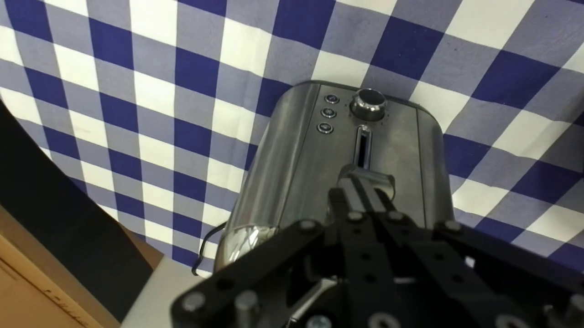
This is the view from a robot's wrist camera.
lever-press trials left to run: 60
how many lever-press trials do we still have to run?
There are 60 trials left to run.
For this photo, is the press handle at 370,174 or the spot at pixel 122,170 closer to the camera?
The press handle at 370,174.
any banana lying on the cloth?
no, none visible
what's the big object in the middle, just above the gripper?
It's a silver metal toaster.
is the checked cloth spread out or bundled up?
spread out
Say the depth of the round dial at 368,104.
9.6 inches.
